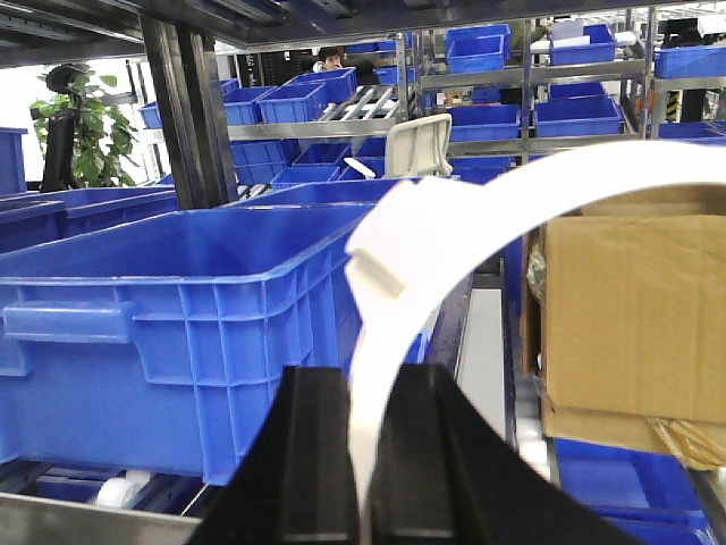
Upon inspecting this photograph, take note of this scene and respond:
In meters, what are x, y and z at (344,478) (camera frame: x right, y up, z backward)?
(-0.003, -0.033, -0.083)

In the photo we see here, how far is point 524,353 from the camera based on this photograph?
48.0 cm

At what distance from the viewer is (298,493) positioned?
79mm

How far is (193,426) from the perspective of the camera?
1.387 ft

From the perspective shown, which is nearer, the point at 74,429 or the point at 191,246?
the point at 74,429

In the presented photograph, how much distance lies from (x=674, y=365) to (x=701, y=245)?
93 millimetres

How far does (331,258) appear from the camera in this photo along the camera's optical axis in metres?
0.512

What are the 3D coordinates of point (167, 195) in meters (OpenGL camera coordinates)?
(-0.404, 0.127, -1.164)

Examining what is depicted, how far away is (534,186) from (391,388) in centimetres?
4.4

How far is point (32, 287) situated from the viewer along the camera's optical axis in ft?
1.362

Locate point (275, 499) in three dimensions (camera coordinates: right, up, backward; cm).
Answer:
(-1.2, -3.3, -7.8)

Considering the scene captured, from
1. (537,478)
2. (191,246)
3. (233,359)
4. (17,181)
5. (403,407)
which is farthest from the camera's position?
(17,181)

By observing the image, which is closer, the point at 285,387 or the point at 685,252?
the point at 285,387

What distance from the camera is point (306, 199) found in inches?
47.77

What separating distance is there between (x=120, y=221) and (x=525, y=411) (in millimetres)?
796

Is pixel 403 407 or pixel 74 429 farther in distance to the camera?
pixel 74 429

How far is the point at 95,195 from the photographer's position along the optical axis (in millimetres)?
1332

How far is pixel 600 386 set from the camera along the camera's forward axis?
0.447 meters

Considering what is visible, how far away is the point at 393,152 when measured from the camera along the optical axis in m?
2.462

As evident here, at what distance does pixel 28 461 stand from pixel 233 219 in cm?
41.1

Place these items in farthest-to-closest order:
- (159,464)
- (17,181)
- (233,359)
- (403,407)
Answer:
(17,181) > (159,464) > (233,359) > (403,407)

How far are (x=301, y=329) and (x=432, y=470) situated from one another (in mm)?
359

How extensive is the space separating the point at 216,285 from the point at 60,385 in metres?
0.172
